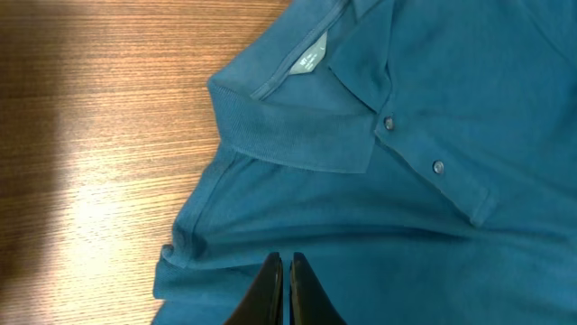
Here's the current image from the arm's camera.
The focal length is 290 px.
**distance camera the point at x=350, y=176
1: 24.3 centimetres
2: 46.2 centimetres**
1: 24.3 centimetres

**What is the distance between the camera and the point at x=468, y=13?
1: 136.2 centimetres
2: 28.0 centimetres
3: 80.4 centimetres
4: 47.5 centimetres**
2: 28.0 centimetres

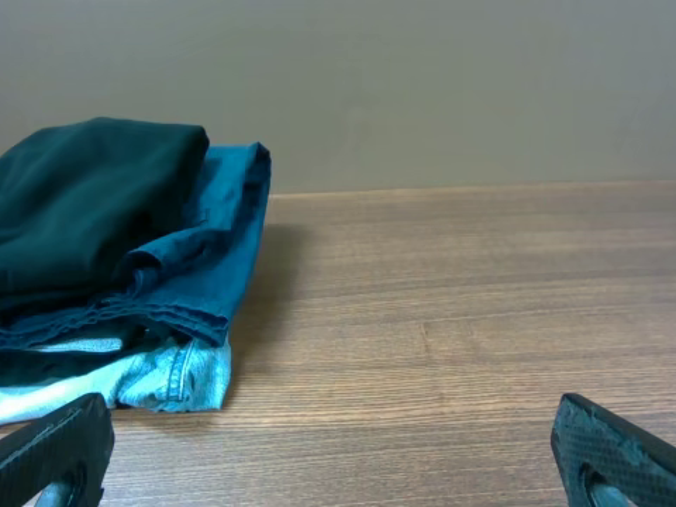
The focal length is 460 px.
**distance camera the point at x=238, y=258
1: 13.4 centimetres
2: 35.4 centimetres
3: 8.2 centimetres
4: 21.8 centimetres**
2: 35.4 centimetres

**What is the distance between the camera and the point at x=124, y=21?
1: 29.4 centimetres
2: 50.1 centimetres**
2: 50.1 centimetres

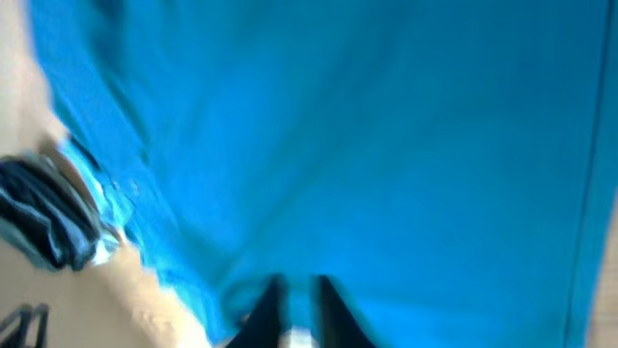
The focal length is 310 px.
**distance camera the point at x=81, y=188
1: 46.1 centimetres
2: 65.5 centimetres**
2: 65.5 centimetres

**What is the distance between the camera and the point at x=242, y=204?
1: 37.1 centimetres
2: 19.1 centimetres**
1: 37.1 centimetres

